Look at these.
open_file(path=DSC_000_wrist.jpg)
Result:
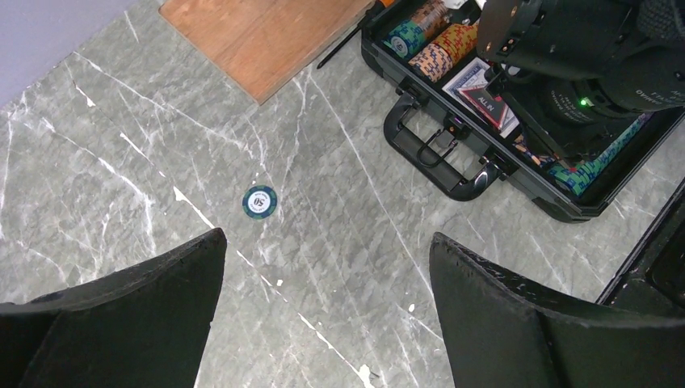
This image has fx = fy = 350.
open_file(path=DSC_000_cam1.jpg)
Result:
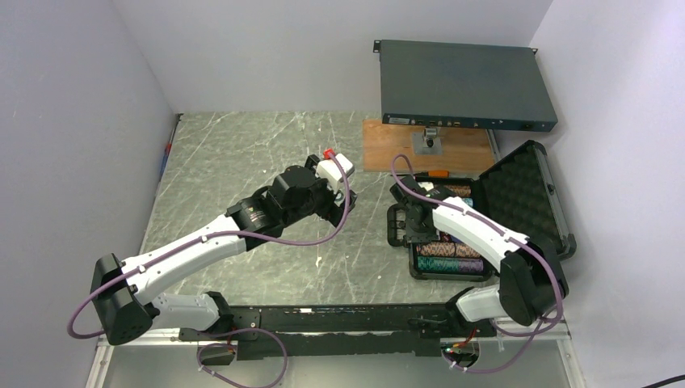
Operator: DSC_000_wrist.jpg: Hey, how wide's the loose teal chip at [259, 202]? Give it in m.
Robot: 0.042
